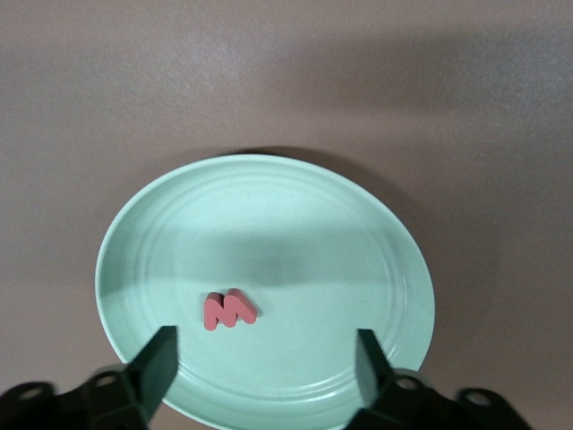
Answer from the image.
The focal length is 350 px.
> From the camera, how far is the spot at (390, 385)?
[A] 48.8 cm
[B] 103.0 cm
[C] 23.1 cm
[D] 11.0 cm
D
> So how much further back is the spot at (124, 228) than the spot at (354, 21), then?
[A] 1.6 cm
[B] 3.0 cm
B
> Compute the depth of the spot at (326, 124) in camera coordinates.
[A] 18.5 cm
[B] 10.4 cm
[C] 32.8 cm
A
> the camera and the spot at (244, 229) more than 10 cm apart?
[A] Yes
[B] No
A
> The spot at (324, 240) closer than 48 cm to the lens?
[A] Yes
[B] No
A
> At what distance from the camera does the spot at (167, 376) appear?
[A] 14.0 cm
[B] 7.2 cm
A
